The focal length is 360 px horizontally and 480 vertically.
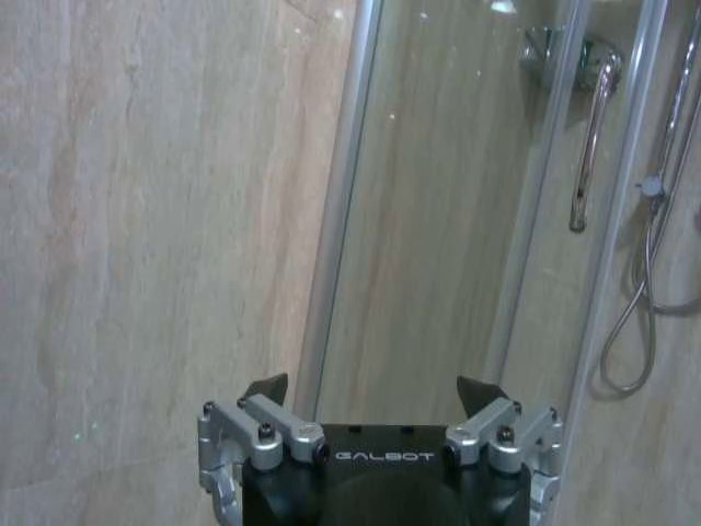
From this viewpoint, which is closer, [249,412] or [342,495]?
[342,495]

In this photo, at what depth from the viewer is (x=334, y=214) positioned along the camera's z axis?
2.328 ft

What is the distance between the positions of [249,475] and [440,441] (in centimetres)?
7.4

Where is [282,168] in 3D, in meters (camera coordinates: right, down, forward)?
(-0.135, -0.134, 0.655)

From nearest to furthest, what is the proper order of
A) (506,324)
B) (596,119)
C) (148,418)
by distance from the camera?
1. (596,119)
2. (506,324)
3. (148,418)

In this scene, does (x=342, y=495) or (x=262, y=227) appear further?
(x=262, y=227)

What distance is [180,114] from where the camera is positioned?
1.766 feet

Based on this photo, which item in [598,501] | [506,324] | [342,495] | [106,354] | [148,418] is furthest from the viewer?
[598,501]

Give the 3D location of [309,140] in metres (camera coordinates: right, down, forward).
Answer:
(-0.089, -0.178, 0.681)

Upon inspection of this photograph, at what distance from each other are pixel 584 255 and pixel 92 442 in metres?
0.715

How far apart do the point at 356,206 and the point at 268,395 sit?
55.8 centimetres

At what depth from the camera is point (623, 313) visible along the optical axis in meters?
1.015

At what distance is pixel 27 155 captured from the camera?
441 mm

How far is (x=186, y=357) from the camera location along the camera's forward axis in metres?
0.600

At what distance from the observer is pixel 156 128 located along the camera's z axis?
1.712 ft

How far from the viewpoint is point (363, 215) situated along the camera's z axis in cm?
70.4

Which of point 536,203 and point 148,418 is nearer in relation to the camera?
point 536,203

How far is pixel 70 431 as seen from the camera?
20.17 inches

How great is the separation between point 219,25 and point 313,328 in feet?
1.416

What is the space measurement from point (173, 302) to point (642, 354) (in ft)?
3.812

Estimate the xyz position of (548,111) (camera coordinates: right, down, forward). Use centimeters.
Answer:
(24.5, -14.7, 45.4)

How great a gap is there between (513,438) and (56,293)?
1.893ft

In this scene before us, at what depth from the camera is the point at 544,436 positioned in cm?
14.7
